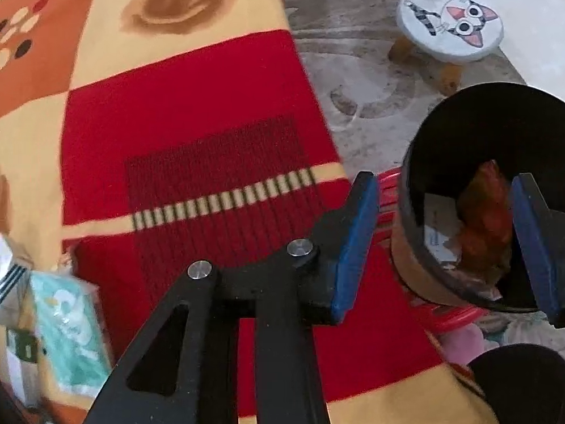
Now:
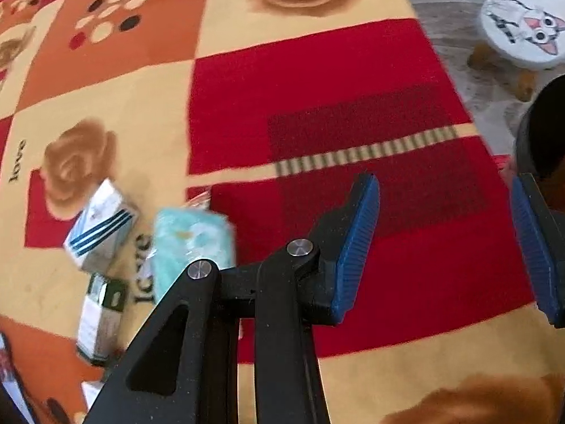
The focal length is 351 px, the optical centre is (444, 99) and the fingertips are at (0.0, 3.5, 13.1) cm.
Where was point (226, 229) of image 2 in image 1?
[83, 295]
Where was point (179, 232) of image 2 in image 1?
[48, 299]
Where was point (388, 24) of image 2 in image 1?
[253, 39]
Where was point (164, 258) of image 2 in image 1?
[43, 323]
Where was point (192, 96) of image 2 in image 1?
[64, 135]
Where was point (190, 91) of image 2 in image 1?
[63, 129]
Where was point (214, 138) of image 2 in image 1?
[81, 184]
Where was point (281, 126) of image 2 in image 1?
[139, 170]
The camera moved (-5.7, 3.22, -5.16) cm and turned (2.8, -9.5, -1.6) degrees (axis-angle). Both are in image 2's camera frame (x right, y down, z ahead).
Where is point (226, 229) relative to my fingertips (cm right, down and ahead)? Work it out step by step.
In image 1: (83, 295)
Lens distortion: too large to triangulate
Depth by eye ≈ 16.3 cm
Right of the camera ≈ -12.5 cm
Down from the camera ≈ 7.4 cm
Offset = (right, down, depth) − fingertips = (-12.5, 7.4, 16.3) − (0.0, 3.5, 13.1) = (-12.5, 3.9, 3.2) cm
Is that point where the fingertips would close? no
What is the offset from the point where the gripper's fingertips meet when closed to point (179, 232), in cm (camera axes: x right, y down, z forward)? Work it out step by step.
In image 1: (48, 299)
Lens distortion: too large to triangulate
Depth by eye ≈ 14.6 cm
Right of the camera ≈ -15.0 cm
Down from the camera ≈ 7.6 cm
Offset = (right, down, depth) − fingertips = (-15.0, 7.6, 14.6) − (0.0, 3.5, 13.1) = (-15.0, 4.1, 1.5) cm
Is that point where the fingertips would close? no
